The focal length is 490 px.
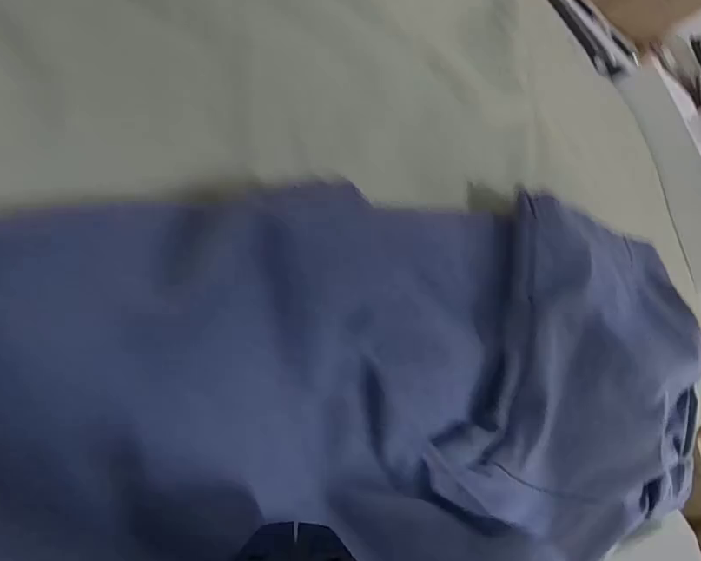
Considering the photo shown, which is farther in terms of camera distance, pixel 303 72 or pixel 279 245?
pixel 303 72

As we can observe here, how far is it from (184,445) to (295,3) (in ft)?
0.68

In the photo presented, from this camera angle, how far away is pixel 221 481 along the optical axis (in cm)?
11.7

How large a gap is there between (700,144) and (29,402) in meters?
0.64

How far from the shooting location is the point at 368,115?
21.5cm

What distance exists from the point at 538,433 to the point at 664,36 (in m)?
1.06

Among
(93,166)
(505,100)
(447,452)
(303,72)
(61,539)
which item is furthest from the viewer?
(505,100)

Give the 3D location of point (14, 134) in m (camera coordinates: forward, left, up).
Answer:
(0.121, 0.099, 0.046)

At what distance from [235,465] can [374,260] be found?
84 mm

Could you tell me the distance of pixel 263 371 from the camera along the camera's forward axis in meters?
0.13

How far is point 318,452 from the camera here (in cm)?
13.7

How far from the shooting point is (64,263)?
0.11 meters

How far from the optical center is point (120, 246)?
12.5 centimetres

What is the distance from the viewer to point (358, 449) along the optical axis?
0.14m

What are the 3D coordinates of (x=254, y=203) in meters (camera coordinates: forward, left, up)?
(0.153, 0.030, 0.025)

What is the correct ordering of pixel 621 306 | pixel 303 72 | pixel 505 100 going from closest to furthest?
pixel 303 72 < pixel 621 306 < pixel 505 100

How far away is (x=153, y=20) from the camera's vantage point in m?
0.17

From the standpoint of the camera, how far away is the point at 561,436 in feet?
0.60

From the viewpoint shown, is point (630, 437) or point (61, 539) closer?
point (61, 539)

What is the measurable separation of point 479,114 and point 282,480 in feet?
0.77

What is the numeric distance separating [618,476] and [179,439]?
0.19m

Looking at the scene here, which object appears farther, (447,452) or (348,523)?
(447,452)

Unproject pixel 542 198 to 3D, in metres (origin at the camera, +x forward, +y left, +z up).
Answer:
(0.230, -0.094, 0.041)
